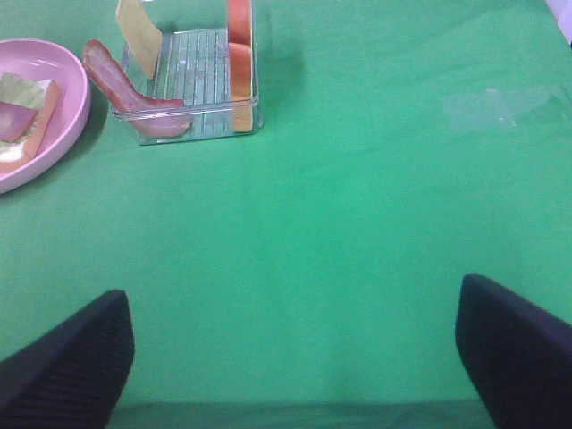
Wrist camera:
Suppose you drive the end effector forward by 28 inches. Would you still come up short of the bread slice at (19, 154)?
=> No
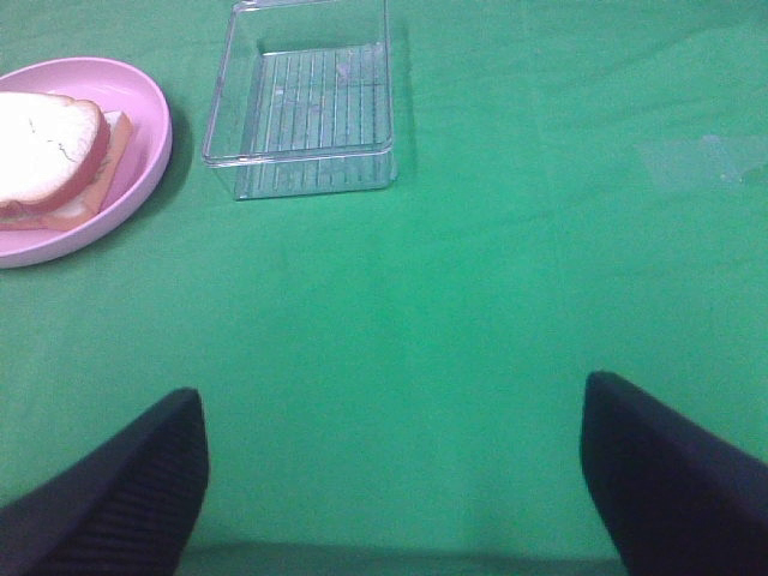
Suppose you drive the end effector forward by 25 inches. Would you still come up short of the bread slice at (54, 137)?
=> No
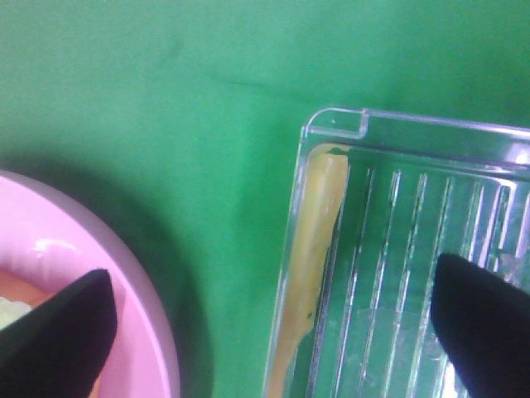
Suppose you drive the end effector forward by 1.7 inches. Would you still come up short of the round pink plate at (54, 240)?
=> Yes
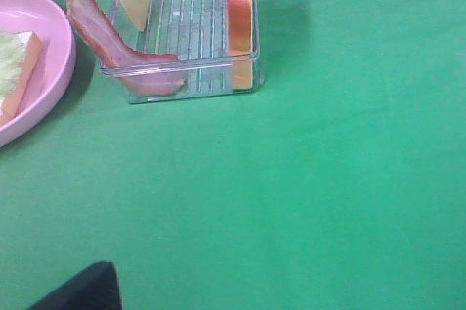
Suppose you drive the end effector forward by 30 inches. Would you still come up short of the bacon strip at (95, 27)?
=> No
